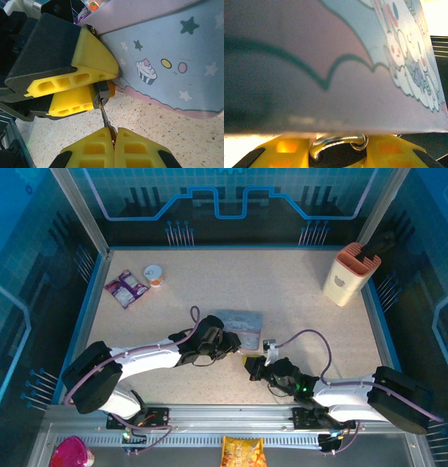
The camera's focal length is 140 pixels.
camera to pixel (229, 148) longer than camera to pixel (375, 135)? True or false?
True
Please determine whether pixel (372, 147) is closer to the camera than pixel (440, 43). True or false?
True
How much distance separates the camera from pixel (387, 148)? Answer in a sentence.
It's roughly 2.5 inches from the lens.
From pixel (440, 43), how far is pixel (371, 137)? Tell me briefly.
About 25.3 inches apart.
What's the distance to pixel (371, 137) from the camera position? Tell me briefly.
Close to 2.8 inches.
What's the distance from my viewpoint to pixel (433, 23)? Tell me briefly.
Somewhere near 15.6 inches.
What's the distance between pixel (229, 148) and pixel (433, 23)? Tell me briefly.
Roughly 20.7 inches.
